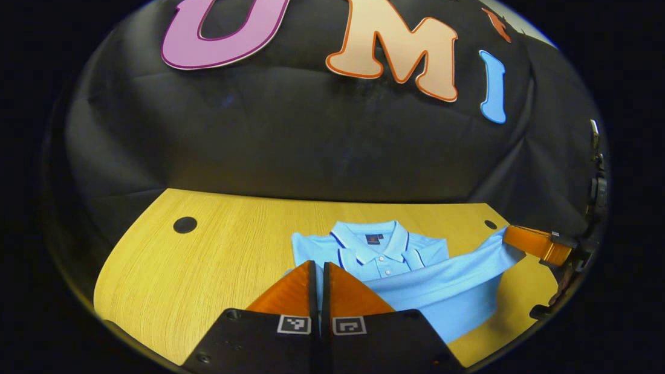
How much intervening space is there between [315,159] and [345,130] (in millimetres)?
88

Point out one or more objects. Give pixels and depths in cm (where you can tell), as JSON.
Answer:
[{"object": "wooden table", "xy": [208, 266], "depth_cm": 23.6}, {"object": "light blue polo shirt", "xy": [419, 283]}]

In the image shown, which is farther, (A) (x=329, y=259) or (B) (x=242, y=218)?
(B) (x=242, y=218)

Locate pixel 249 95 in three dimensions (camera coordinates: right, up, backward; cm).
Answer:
(-14.4, 18.5, -28.4)

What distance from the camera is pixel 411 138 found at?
39.5 centimetres

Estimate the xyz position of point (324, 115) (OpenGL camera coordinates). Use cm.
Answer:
(-1.3, 15.0, -33.7)

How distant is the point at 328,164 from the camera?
400 mm

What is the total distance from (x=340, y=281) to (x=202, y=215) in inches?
14.04

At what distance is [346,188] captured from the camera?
44.7 centimetres

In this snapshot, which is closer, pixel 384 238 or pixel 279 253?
pixel 279 253

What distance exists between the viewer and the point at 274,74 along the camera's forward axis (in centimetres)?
27.2

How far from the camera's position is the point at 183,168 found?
338 millimetres

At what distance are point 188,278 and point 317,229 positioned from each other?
0.261 m

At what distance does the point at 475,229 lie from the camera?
1.399ft

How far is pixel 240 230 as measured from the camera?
1.079ft

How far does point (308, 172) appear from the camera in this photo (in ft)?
1.321

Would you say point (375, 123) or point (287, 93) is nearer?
point (287, 93)

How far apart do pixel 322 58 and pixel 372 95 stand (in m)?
0.125
